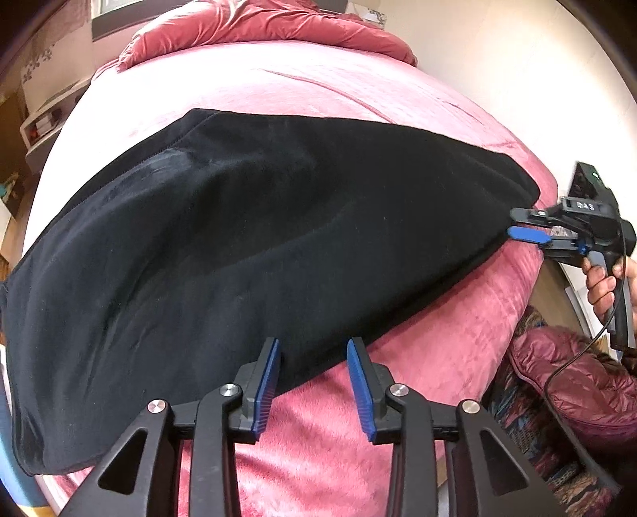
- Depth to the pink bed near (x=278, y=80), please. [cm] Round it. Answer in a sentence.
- It's 36 cm away.
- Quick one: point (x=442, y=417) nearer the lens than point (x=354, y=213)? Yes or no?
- yes
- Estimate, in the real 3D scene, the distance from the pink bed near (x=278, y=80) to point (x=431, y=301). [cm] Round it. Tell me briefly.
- About 47 cm.
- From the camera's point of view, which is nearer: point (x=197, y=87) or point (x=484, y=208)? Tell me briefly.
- Point (x=484, y=208), by the look of it.
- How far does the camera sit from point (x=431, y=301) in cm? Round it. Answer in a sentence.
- The depth is 19 cm.
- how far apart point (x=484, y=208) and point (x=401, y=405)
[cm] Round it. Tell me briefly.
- roughly 27 cm
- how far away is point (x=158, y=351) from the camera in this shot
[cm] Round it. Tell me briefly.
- Roughly 12 cm from the viewpoint.
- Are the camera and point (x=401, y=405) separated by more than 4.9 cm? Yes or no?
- yes
